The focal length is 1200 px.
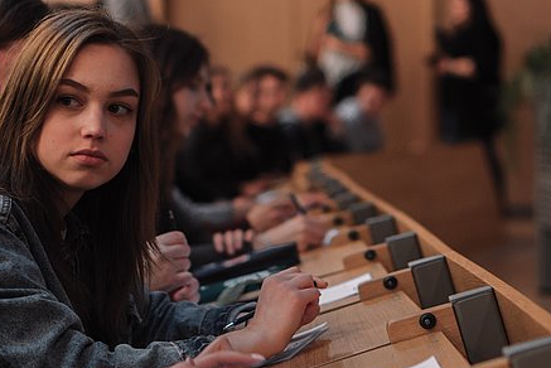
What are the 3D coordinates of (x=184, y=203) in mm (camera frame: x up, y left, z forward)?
(-77, 356, 4688)

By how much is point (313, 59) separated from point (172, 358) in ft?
25.5

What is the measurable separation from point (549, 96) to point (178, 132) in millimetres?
3511

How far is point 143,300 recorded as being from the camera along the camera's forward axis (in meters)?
2.53

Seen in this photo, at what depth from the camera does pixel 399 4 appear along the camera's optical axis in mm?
10506

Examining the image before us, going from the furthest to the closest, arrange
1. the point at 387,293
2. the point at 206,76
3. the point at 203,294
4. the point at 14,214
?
1. the point at 206,76
2. the point at 203,294
3. the point at 387,293
4. the point at 14,214

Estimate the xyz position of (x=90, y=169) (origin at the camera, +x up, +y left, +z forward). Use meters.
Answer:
(0.03, 0.33, 2.12)

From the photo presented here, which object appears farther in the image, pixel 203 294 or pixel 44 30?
pixel 203 294

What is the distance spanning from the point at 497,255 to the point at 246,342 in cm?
619

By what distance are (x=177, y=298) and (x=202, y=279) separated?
39 centimetres

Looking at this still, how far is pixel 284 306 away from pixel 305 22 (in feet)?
28.2

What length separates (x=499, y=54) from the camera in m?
10.00

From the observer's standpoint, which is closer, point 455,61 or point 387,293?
point 387,293

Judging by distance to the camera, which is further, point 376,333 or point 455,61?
point 455,61

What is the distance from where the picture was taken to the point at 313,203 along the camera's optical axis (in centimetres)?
426

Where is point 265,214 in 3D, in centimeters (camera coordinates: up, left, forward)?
(-11, 4, 413)

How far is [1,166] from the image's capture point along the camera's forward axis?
2123 millimetres

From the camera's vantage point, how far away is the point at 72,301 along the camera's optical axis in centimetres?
222

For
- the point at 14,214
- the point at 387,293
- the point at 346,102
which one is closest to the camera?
the point at 14,214

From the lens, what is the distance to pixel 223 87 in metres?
6.39

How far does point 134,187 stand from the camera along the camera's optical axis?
2301 millimetres

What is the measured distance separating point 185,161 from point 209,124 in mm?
399

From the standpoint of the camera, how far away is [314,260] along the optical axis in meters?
3.14
